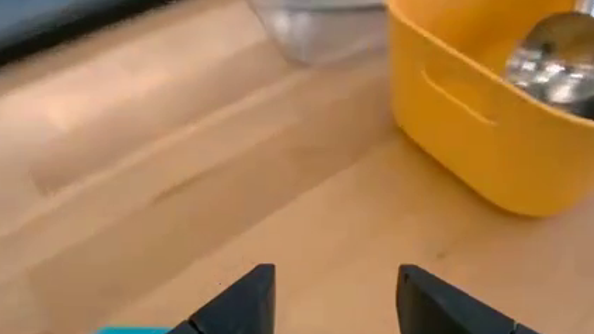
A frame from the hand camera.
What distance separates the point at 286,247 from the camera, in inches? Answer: The depth is 9.2 in.
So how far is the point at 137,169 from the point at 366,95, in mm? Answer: Roughly 157 mm in a straight line.
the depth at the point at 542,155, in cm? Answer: It's about 19.6 cm away.
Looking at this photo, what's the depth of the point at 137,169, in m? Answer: Maybe 0.274 m.
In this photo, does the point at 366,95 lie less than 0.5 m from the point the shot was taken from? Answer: Yep
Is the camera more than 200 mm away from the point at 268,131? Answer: Yep
